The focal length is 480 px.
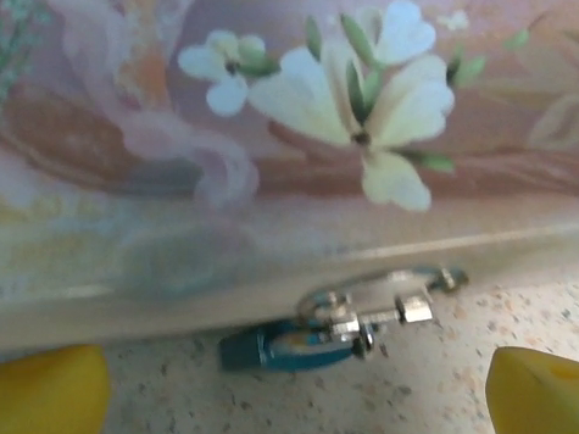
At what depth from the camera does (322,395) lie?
13.1cm

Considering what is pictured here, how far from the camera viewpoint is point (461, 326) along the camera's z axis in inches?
5.46

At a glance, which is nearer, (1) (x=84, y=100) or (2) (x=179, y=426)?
(1) (x=84, y=100)

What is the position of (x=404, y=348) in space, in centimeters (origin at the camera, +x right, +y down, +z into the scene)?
(3.2, 3.7, 13.6)

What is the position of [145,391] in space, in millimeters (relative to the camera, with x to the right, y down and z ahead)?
(-38, 47, 128)

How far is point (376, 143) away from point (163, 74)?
2.9 centimetres

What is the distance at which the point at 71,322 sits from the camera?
2.52 inches

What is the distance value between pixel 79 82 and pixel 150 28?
0.01 metres

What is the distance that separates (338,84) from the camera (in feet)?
0.21

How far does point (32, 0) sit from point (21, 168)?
0.085 feet

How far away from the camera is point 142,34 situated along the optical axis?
0.06m

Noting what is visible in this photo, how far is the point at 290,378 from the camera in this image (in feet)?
0.43

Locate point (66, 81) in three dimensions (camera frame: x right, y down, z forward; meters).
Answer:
(-0.029, -0.018, 0.061)

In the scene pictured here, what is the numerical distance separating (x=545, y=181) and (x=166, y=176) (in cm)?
4.8

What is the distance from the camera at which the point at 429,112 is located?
62mm

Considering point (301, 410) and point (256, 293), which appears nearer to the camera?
point (256, 293)

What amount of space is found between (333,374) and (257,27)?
3.87 inches

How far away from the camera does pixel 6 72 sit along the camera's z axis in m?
0.06

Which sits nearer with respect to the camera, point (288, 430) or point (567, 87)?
point (567, 87)

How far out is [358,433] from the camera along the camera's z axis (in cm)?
12.8
